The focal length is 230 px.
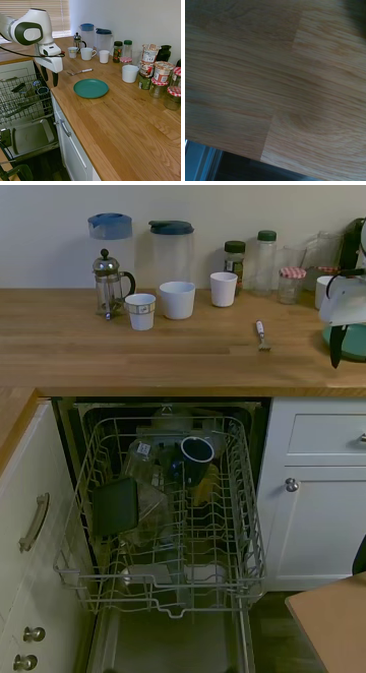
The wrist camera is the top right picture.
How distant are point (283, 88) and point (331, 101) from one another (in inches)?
1.89

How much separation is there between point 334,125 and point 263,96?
0.073 m

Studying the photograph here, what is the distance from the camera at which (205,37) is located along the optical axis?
0.214 metres

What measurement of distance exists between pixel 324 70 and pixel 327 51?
0.72 inches

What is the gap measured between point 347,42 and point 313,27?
0.035 meters

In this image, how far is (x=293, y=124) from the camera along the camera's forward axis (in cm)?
21.7

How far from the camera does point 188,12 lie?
214 millimetres

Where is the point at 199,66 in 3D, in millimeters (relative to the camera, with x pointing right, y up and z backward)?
(-73, 23, -214)

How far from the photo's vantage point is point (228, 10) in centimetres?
21.6

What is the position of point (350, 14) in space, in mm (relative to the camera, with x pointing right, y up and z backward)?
(71, 73, -221)

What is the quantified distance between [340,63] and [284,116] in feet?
0.242

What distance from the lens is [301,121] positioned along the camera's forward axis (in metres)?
0.218

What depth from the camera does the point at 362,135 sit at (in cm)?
22.1

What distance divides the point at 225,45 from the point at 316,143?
0.420 feet

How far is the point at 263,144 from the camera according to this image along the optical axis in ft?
0.710

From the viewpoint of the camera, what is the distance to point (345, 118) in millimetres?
220

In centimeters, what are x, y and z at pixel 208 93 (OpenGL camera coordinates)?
(-6.4, -0.3, -21.4)

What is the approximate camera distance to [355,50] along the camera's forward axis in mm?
221
